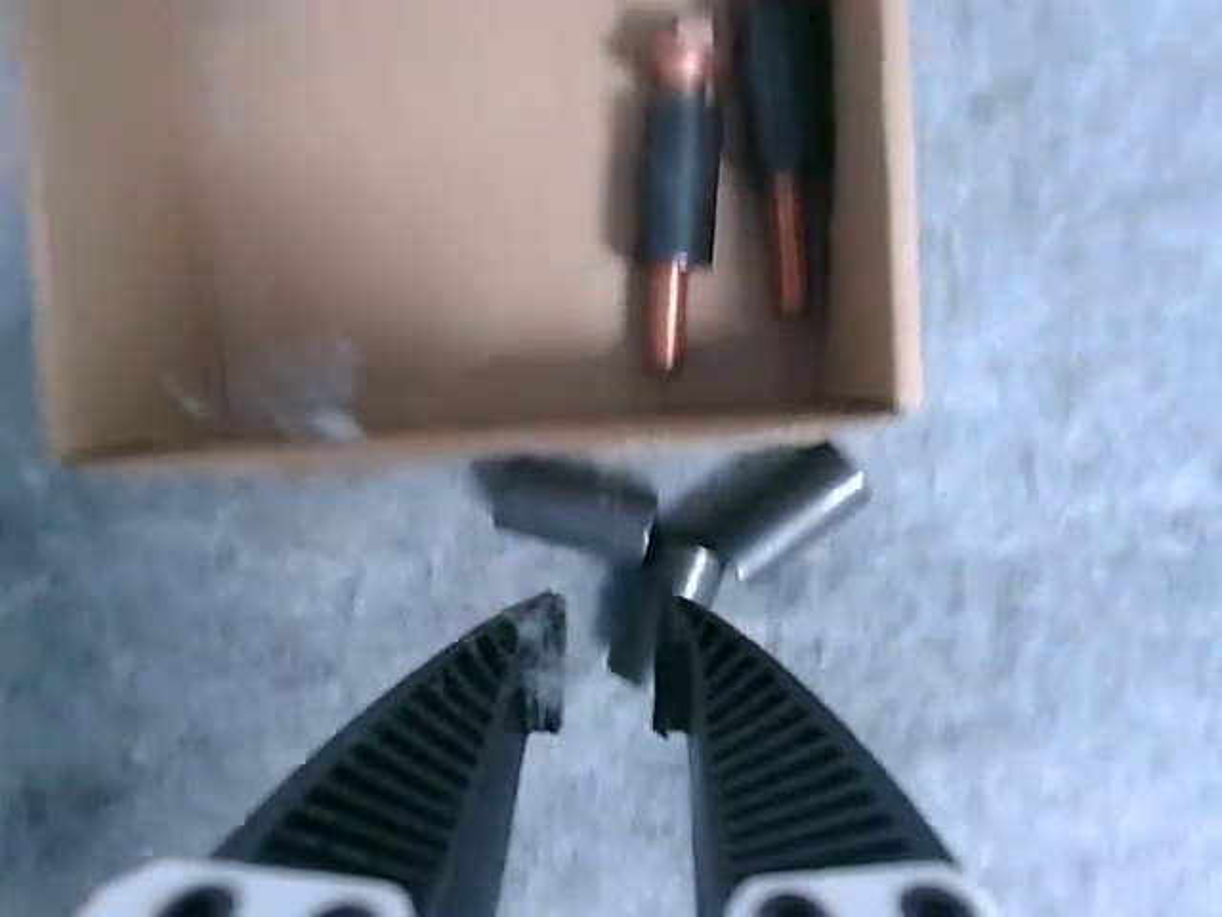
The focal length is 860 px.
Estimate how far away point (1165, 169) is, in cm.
19.0
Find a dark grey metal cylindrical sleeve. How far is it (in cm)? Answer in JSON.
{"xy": [816, 488], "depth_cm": 18.5}
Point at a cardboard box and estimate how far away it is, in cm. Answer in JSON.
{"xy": [388, 180], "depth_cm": 20.0}
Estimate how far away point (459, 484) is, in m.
0.20
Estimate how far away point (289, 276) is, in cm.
20.2
